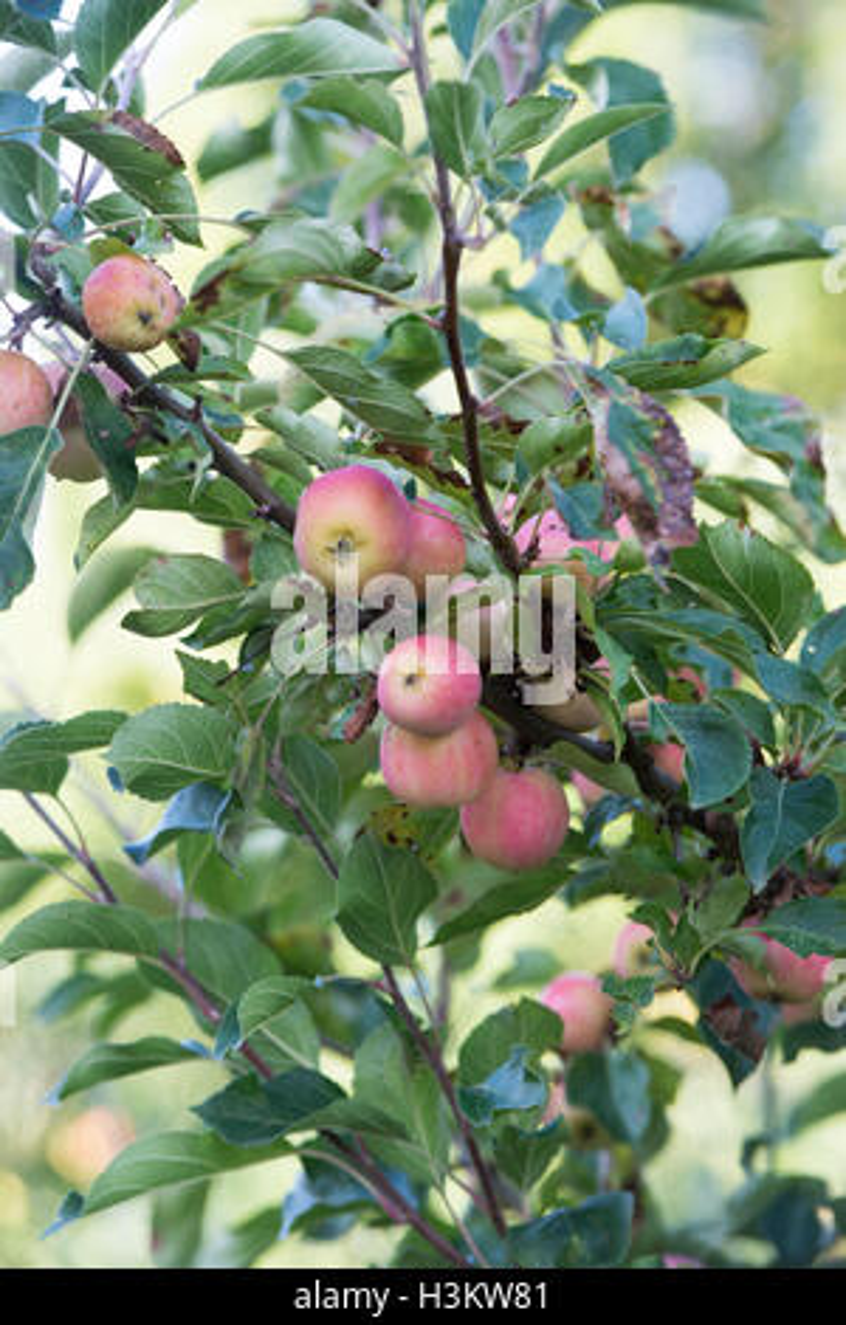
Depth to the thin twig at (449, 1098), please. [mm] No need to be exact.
1242

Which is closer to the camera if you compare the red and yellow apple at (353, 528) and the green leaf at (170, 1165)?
red and yellow apple

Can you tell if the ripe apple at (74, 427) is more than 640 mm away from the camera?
Yep

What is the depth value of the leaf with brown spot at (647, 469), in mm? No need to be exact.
995

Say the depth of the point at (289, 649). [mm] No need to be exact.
1082

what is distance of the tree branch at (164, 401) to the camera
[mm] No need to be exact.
1080

